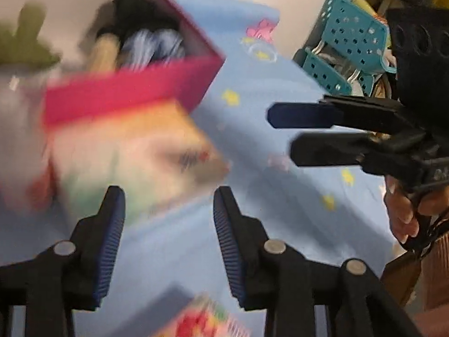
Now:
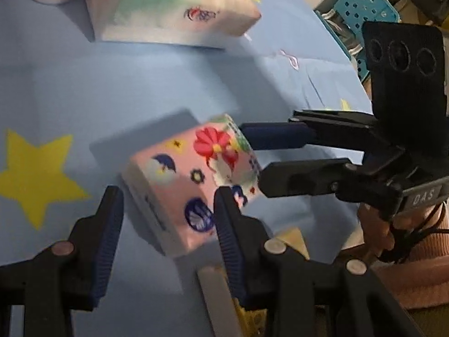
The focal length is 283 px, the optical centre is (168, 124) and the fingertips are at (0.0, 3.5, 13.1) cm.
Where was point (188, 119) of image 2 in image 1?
[176, 298]
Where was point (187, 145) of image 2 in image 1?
[170, 336]
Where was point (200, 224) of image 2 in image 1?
out of view
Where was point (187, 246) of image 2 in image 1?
out of view
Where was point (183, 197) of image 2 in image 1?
out of view
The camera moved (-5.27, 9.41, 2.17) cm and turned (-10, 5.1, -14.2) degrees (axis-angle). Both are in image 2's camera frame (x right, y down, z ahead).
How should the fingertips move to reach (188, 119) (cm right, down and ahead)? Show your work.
In image 1: (176, 298)
Lens distortion: too large to triangulate
Depth by eye ~ 18.7 cm
Right of the camera = (x - centre x) * depth / focal length = (188 - 168) * 18.7 / 283 = 1.3 cm
Down from the camera = (y - centre y) * depth / focal length = (119 - 124) * 18.7 / 283 = -0.3 cm
From the fingertips = (right, down, depth) - fingertips = (1.3, -0.3, 18.7) - (0.0, 3.5, 13.1) = (1.3, -3.8, 5.6) cm
Between the fingers? no
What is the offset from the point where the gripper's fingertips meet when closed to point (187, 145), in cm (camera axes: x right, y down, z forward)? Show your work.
In image 1: (170, 336)
Lens distortion: too large to triangulate
Depth by eye ~ 14.2 cm
Right of the camera = (x - centre x) * depth / focal length = (187 - 168) * 14.2 / 283 = 1.0 cm
Down from the camera = (y - centre y) * depth / focal length = (145 - 124) * 14.2 / 283 = 1.1 cm
From the fingertips = (right, down, depth) - fingertips = (1.0, 1.1, 14.2) - (0.0, 3.5, 13.1) = (1.0, -2.4, 1.1) cm
Between the fingers? no
